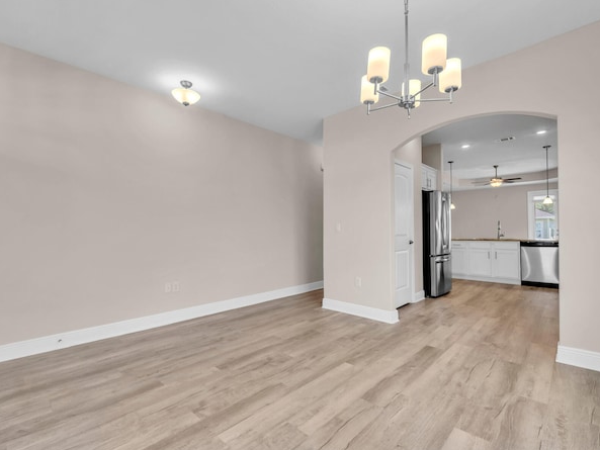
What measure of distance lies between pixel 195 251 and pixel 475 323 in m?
3.78

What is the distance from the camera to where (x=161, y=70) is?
321cm

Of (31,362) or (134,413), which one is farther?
(31,362)

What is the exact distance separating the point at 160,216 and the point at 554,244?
732cm

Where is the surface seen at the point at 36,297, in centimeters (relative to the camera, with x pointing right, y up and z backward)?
(-256, -71, -287)

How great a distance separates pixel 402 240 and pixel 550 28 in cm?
273

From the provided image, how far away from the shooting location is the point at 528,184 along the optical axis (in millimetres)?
8563

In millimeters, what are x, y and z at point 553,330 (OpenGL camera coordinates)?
(2914, -1207, -3262)

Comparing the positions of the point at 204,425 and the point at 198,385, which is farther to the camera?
the point at 198,385

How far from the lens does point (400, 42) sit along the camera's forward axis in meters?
2.69

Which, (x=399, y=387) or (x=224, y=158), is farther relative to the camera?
(x=224, y=158)

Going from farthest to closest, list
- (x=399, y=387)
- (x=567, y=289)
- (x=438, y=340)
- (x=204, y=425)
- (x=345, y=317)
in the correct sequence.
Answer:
(x=345, y=317) > (x=438, y=340) > (x=567, y=289) > (x=399, y=387) > (x=204, y=425)

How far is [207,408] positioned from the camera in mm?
1919

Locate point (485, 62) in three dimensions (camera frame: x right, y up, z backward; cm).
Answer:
(190, 167, -295)

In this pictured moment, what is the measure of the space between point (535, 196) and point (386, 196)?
7.70 meters

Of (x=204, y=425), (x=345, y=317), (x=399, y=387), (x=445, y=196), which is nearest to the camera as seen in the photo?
(x=204, y=425)

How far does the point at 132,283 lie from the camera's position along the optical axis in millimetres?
3476

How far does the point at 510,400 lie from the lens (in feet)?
6.33

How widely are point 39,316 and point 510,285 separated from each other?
7.64m

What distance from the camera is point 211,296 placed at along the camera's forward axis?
13.9ft

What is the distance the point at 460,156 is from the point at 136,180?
649cm

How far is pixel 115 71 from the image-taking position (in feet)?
10.6

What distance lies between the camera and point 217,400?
200 cm
